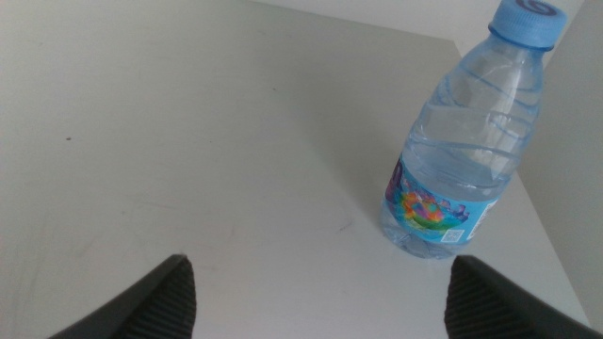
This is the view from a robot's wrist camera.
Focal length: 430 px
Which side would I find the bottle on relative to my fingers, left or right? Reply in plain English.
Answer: With respect to the fingers, the bottle is located on the right.
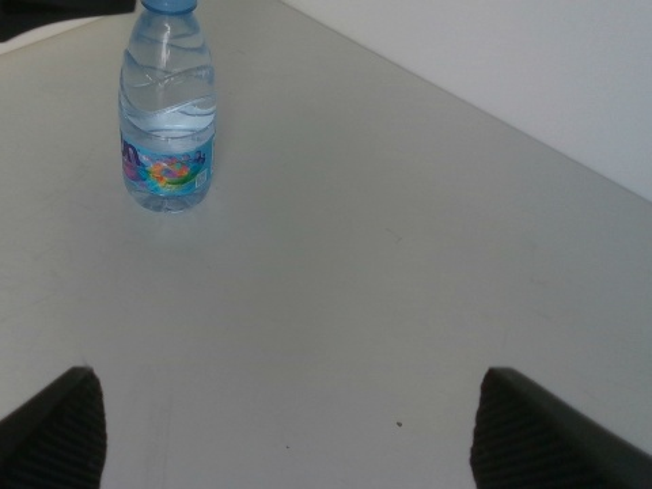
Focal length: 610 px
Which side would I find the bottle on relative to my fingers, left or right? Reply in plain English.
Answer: With respect to the fingers, the bottle is located on the left.
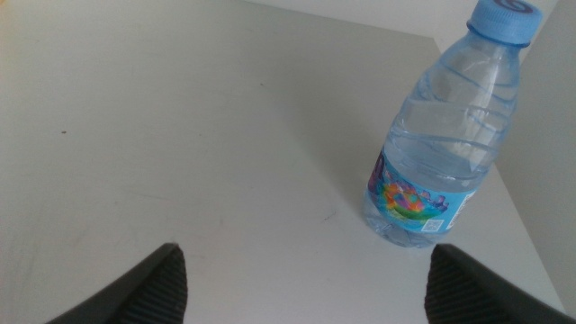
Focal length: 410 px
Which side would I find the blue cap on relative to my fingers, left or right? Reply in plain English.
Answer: With respect to the fingers, the blue cap is located on the right.
